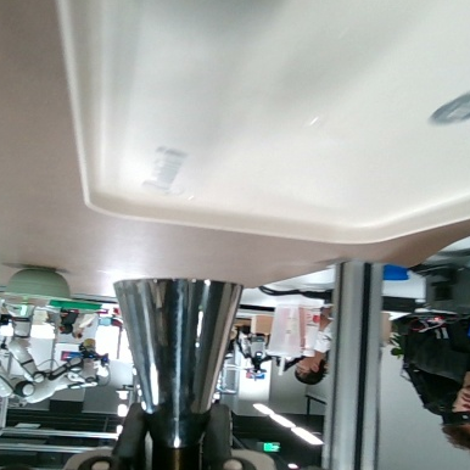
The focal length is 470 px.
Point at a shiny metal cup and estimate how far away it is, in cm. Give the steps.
Location: (177, 319)
Endpoints: (178, 279), (178, 447)
Apparent size = 447 - 279 = 168 px
Actual size ≈ 5.0 cm
Depth = focal length × actual size / apparent size = 470 × 5.0 / 168 = 14.0 cm
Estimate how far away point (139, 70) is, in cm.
16.5
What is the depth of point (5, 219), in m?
0.47
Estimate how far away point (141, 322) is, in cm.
13.8
